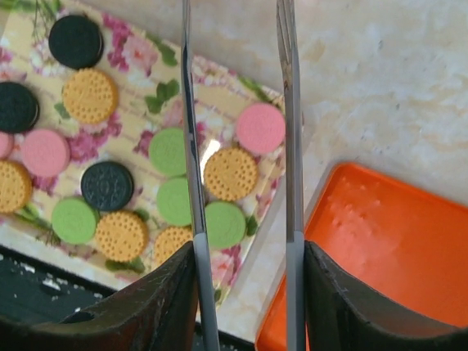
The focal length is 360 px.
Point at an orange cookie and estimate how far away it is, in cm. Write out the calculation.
Location: (89, 92)
Endpoints: (72, 77), (110, 116)
Apparent span = √((110 - 72)² + (116 - 77)²) = 54 px
True span ≈ 4.8 cm
Depth = focal length · true span / apparent span = 360 · 4.8 / 54 = 32.0 cm
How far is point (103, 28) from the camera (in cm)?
31.4
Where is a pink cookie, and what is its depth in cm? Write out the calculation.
Location: (260, 126)
Endpoints: (260, 103), (260, 154)
Apparent span = 154 - 103 = 51 px
True span ≈ 4.5 cm
Depth = focal length · true span / apparent span = 360 · 4.5 / 51 = 31.8 cm
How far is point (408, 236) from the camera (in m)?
0.33
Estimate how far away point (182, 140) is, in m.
0.32
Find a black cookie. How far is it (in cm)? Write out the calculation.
Location: (74, 40)
Endpoints: (48, 42), (102, 42)
Apparent span = 102 - 48 = 54 px
True span ≈ 4.8 cm
Depth = focal length · true span / apparent span = 360 · 4.8 / 54 = 32.0 cm
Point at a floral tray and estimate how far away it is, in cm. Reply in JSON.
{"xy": [10, 56], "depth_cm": 32.0}
